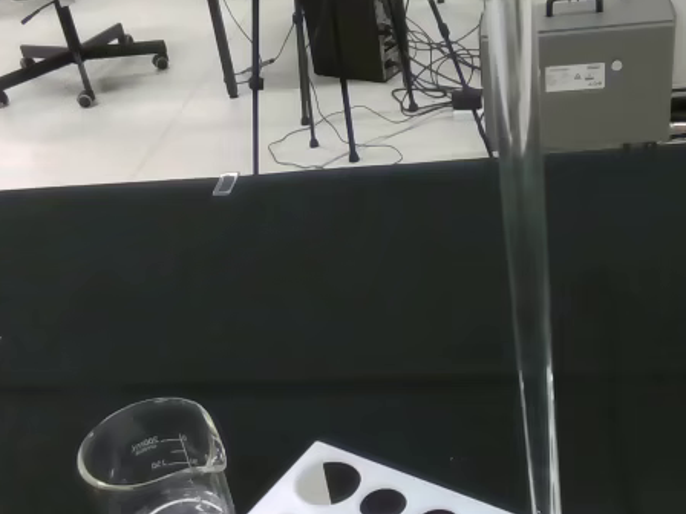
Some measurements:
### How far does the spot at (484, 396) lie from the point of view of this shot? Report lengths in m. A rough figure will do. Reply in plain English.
From where the picture was taken, the spot at (484, 396) is about 0.6 m away.

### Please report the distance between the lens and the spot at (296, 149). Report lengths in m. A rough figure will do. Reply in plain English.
From the lens, the spot at (296, 149) is about 2.9 m away.

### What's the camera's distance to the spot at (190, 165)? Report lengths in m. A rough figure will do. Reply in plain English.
The depth of the spot at (190, 165) is 2.9 m.

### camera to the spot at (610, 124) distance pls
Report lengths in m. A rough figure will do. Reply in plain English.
Measured from the camera, the spot at (610, 124) is 2.3 m away.

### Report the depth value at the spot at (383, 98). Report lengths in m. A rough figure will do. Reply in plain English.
The spot at (383, 98) sits 3.1 m from the camera.

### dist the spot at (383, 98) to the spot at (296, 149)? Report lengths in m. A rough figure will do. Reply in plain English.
distance from the spot at (383, 98) to the spot at (296, 149) is roughly 0.4 m

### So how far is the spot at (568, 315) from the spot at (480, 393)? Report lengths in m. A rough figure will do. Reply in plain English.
The estimated distance from the spot at (480, 393) to the spot at (568, 315) is 0.1 m.

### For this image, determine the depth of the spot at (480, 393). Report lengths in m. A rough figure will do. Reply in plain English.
The distance between the lens and the spot at (480, 393) is 0.6 m.

